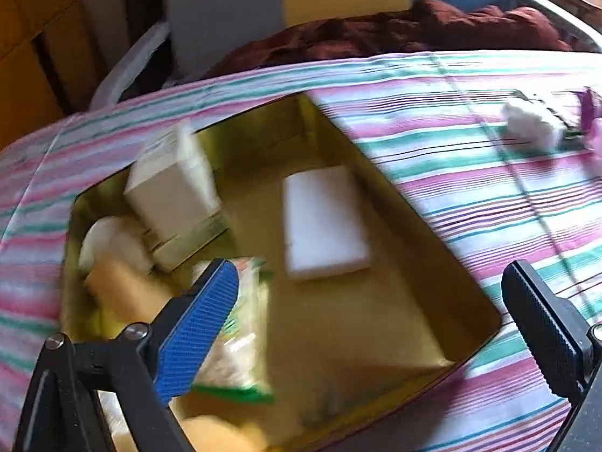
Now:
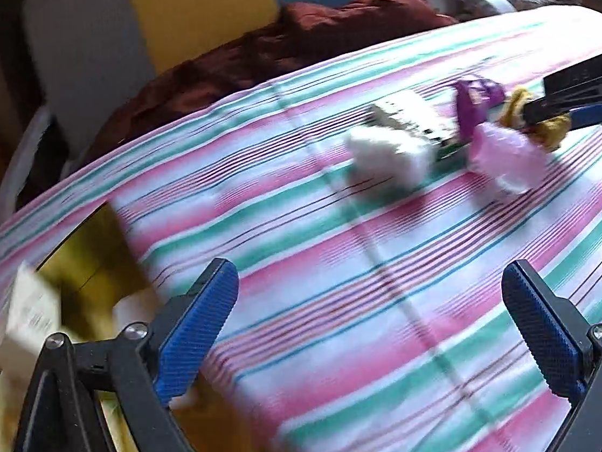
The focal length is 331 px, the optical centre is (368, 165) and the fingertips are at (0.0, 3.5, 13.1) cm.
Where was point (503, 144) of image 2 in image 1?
out of view
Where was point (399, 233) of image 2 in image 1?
[538, 177]
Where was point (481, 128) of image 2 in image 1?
[597, 121]
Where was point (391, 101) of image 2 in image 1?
[532, 91]
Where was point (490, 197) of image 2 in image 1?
[597, 172]
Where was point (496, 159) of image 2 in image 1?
out of view
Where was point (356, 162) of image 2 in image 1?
[507, 124]
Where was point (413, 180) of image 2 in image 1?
[548, 146]
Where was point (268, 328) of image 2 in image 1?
[440, 217]
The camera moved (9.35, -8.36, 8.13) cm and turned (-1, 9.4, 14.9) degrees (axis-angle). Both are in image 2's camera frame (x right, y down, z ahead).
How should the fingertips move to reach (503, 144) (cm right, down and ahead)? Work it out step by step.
Same point in image 1: out of view, so can't triangulate
Estimated depth ~ 24.8 cm
Right of the camera ~ 10.7 cm
Down from the camera ~ -1.6 cm
Offset = (right, down, depth) - fingertips = (10.7, -1.6, 24.8) - (0.0, 3.5, 13.1) = (10.7, -5.1, 11.7) cm
Between the fingers? no
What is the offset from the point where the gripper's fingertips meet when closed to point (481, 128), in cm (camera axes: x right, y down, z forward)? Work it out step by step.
Same point in image 1: (597, 121)
Lens distortion: too large to triangulate
Estimated depth ~ 26.3 cm
Right of the camera ~ 9.3 cm
Down from the camera ~ -3.1 cm
Offset = (right, down, depth) - fingertips = (9.3, -3.1, 26.3) - (0.0, 3.5, 13.1) = (9.3, -6.6, 13.2) cm
Between the fingers? no
